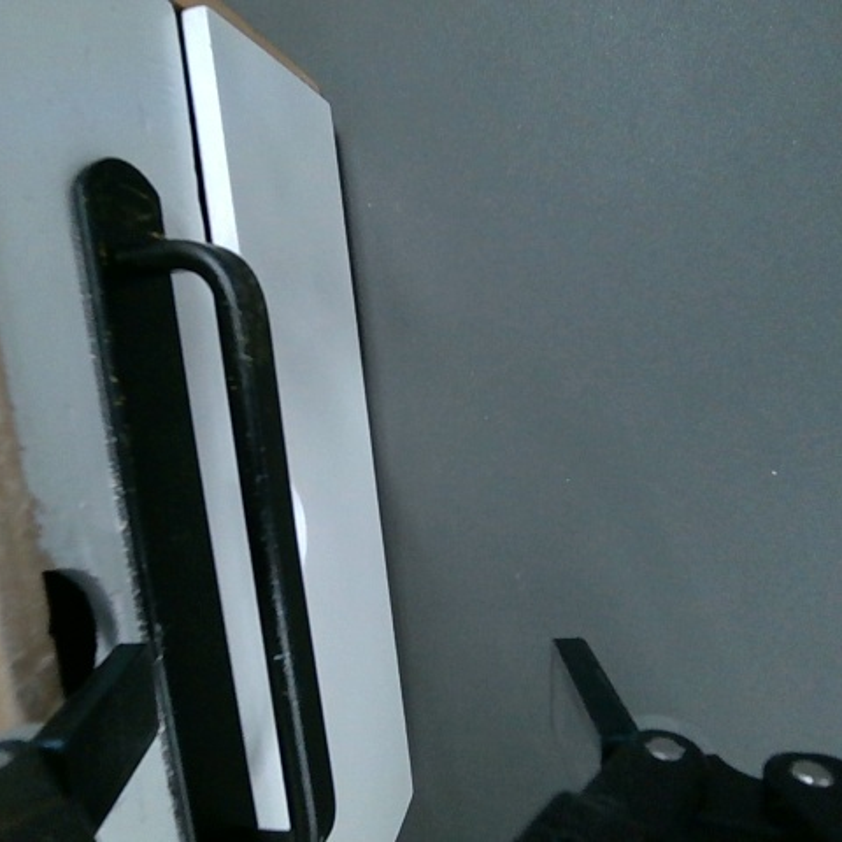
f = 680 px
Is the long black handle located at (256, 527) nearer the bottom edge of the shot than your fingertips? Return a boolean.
False

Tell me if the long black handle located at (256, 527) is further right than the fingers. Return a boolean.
False

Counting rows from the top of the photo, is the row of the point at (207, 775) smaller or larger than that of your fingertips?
Larger

